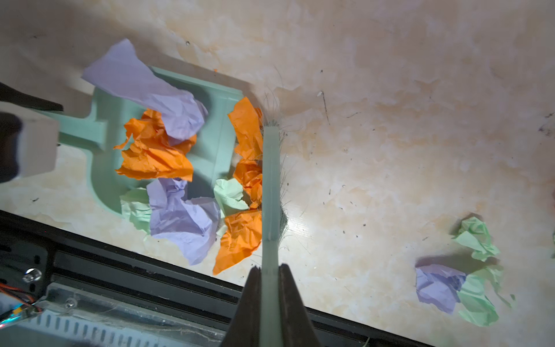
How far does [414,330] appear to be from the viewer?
0.26 m

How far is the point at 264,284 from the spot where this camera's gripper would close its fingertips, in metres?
0.02

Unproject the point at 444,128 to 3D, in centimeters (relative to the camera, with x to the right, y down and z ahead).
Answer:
(19.7, -3.8, 21.8)

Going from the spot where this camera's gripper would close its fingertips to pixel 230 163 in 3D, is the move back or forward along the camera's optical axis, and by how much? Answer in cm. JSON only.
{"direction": "forward", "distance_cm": 12.1}

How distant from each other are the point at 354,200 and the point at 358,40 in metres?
0.16

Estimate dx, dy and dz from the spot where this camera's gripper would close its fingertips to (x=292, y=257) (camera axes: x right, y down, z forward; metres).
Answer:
(0.029, 0.056, 0.144)

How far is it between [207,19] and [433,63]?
23.7 centimetres

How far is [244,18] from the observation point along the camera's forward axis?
0.631 ft

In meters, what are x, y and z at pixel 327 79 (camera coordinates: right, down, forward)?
(0.061, -0.084, 0.205)

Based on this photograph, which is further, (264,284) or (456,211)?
(456,211)

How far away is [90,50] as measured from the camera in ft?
0.63

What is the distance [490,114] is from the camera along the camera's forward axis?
217 mm

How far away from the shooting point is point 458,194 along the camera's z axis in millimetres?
232

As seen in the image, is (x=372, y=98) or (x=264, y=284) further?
(x=372, y=98)

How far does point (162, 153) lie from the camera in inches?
7.29

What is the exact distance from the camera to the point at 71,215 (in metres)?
0.22

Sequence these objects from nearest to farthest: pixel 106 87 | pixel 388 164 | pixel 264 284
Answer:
pixel 264 284, pixel 106 87, pixel 388 164

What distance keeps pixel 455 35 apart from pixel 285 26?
0.18m

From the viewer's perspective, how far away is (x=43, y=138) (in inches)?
4.03

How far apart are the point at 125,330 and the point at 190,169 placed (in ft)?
0.73

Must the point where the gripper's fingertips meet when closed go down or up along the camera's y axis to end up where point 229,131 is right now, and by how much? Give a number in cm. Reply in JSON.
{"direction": "up", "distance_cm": 8.4}

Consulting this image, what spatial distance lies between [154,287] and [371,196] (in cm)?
28.3

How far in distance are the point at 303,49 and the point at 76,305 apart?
0.38m

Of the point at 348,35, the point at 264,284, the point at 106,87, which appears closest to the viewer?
the point at 264,284

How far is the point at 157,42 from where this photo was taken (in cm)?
19.4

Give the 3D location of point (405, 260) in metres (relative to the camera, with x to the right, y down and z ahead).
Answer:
(0.172, 0.112, 0.245)

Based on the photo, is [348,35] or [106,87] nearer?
[106,87]
